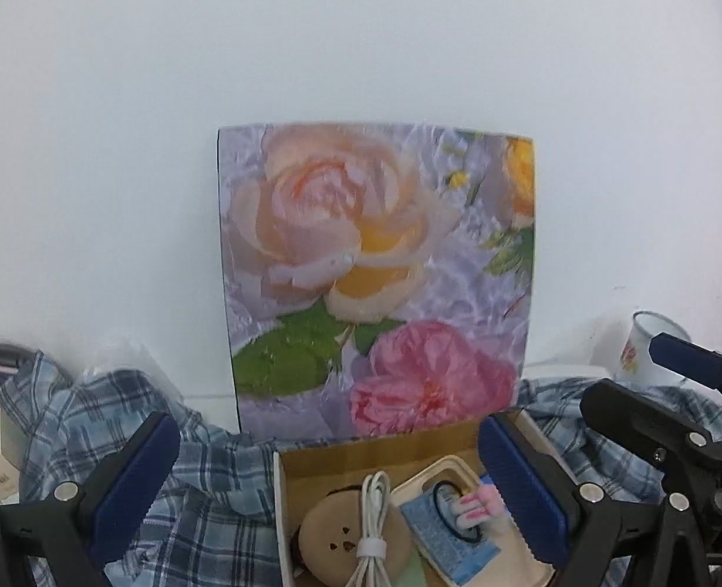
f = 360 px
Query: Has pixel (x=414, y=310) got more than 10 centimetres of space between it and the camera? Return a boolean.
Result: True
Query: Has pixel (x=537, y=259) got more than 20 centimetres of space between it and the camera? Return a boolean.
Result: True
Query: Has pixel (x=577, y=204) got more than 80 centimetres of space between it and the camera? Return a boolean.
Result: False
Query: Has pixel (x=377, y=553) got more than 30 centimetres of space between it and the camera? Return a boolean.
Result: False
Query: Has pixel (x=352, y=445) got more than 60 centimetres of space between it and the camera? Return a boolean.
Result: False
